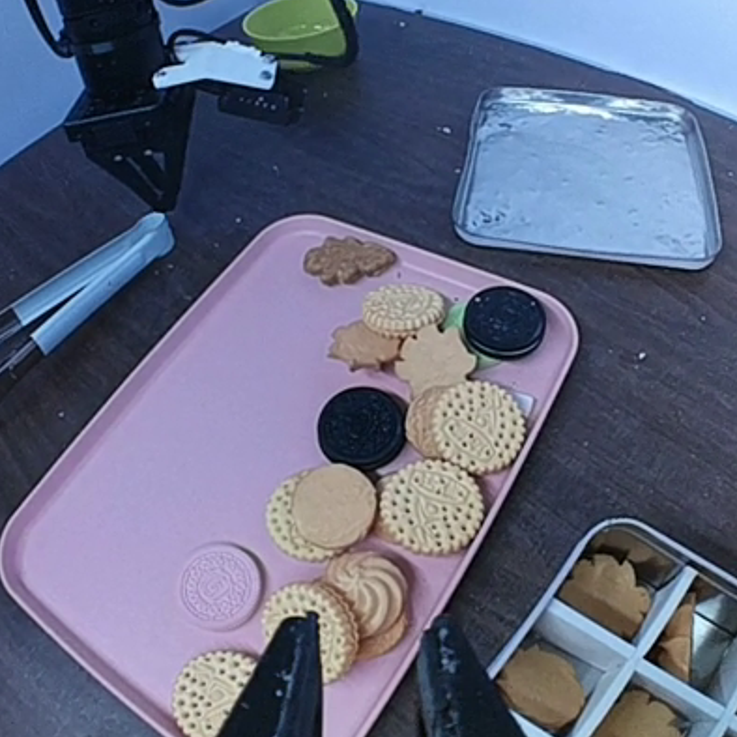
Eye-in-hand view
1. Where should a robot be, right or left of the pink round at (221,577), to push it away from the side edge of the picture it's nearest?
Left.
2. Is the strip of image to the left of the pink round narrower than the strip to its right?
Yes.
